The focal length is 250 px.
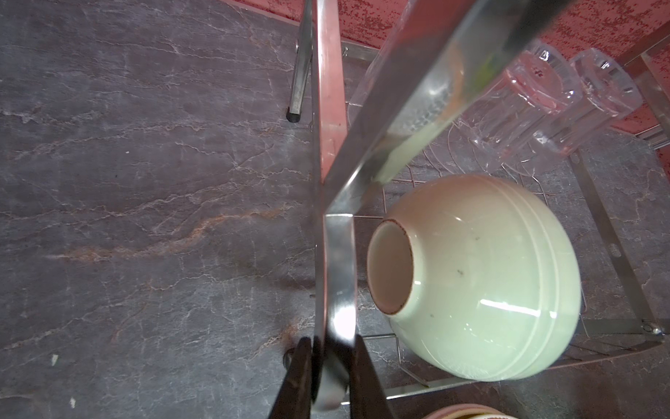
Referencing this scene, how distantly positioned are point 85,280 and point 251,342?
129mm

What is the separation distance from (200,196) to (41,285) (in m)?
0.117

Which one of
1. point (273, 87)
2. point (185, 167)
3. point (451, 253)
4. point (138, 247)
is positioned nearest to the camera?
point (451, 253)

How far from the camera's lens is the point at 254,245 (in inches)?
8.75

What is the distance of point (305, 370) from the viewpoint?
2.97 inches

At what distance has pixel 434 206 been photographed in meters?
0.125

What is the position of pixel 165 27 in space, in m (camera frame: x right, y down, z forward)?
(-0.188, -0.188, 0.268)

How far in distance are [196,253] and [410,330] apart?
0.177m

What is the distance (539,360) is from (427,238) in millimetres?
71

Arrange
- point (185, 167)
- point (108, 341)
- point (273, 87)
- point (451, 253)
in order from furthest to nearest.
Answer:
point (273, 87) → point (185, 167) → point (108, 341) → point (451, 253)

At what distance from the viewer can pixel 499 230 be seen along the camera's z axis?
0.111 metres

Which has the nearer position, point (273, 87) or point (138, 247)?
point (138, 247)

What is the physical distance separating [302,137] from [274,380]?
0.218 m

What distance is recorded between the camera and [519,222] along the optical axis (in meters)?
0.111

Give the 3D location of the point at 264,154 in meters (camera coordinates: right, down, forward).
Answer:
(-0.074, -0.053, 0.255)

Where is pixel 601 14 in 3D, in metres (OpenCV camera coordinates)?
(0.360, -0.246, 0.340)

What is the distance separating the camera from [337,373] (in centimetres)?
8.1

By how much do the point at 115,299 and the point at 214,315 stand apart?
71 mm

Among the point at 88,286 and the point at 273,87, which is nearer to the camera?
the point at 88,286

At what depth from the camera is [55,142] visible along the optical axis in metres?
0.200

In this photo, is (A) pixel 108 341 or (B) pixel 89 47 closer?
(A) pixel 108 341

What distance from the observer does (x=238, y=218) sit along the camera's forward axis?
226 mm

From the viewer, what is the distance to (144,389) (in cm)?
16.9
